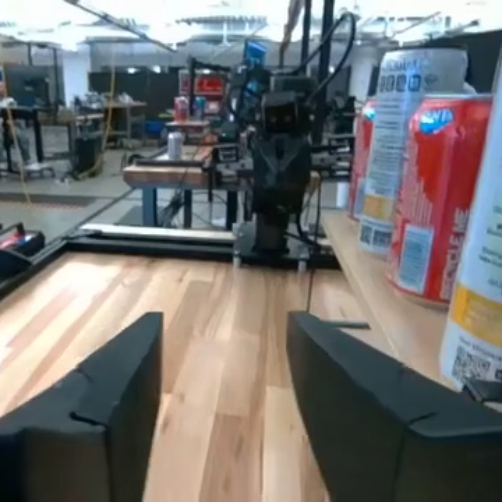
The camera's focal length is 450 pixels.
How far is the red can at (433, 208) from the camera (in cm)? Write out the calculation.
Physical size ≈ 11.4 cm
Endpoints: (418, 297), (453, 97)
Size in pixels = √((453 - 418)² + (297 - 97)²) = 203 px
Depth = focal length × physical size / size in pixels = 450 × 11.4 / 203 = 25.3 cm
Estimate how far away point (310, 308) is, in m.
0.611
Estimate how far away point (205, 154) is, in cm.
218.9
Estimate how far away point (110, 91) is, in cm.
497.6
